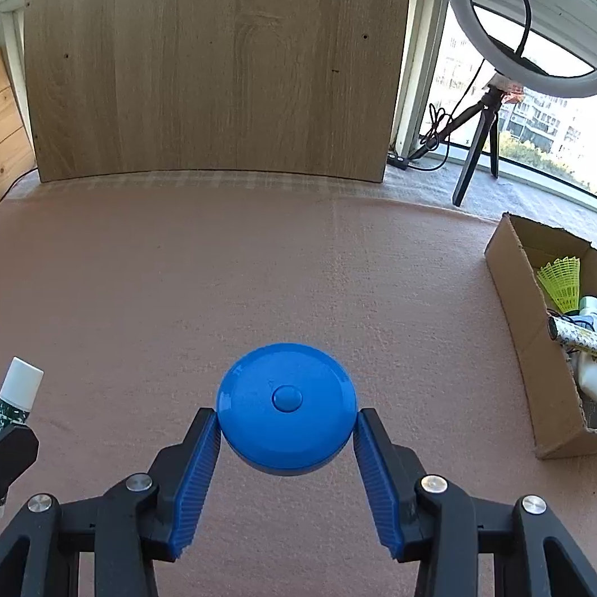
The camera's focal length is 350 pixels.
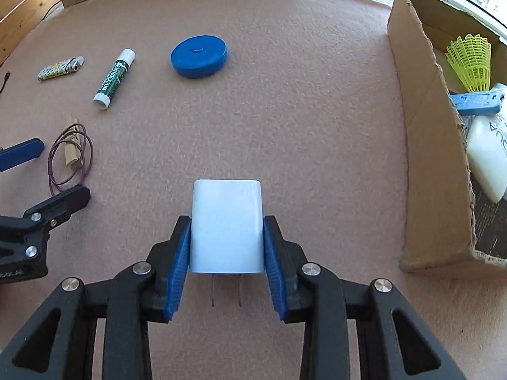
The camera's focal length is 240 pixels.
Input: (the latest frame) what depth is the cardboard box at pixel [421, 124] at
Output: About 11.6 centimetres.
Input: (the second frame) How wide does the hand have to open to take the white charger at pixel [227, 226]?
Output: My estimate is 3.3 centimetres.
